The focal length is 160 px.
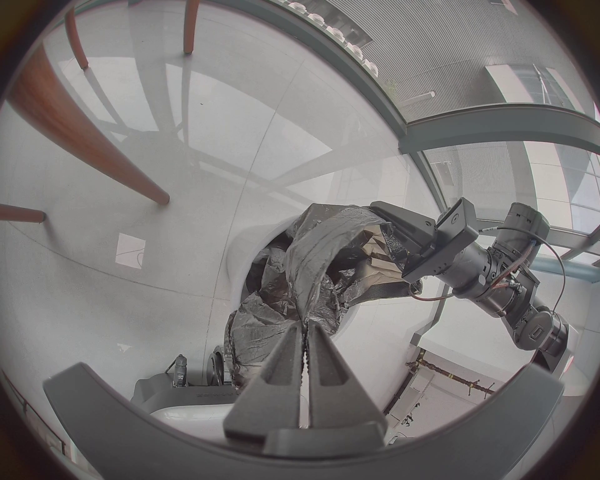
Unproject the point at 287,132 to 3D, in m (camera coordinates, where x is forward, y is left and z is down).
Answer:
(0.407, 0.037, -0.308)

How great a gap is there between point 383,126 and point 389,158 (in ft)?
0.60

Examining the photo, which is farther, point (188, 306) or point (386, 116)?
point (386, 116)

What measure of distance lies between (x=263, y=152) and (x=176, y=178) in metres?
0.22

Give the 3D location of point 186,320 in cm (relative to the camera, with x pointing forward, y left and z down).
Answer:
(32.9, 28.8, 20.3)

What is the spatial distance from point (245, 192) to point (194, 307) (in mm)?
314

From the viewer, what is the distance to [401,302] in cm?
103.0

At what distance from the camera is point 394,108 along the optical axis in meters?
0.63

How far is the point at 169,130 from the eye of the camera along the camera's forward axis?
247 millimetres

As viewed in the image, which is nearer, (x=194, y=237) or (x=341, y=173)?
(x=194, y=237)

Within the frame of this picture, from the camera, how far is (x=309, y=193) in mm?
482

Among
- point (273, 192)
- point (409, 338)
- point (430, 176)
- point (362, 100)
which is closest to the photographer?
point (273, 192)

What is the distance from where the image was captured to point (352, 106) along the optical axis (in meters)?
0.54

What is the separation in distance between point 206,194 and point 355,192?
0.51 meters

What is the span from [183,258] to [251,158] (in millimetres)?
287

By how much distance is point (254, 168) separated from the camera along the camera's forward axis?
14.58 inches

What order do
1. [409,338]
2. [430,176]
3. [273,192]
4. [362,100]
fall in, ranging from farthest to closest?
[409,338] → [430,176] → [362,100] → [273,192]

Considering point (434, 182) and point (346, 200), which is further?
point (434, 182)

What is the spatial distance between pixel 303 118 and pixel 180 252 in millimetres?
509

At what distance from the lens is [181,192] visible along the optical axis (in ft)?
0.98

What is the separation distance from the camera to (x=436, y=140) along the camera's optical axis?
0.57 metres

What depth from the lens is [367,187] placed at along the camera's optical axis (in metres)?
0.63

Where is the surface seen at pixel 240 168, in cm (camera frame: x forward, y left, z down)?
(35.1, 14.3, -17.1)
